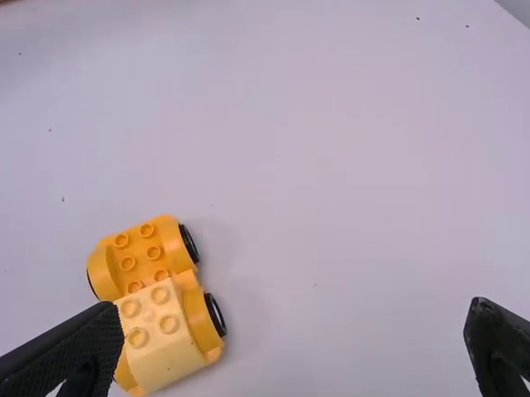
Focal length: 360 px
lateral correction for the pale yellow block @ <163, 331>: Left
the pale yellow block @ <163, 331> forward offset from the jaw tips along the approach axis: 6 cm
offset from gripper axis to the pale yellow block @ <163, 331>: Left 6 cm, then down 7 cm
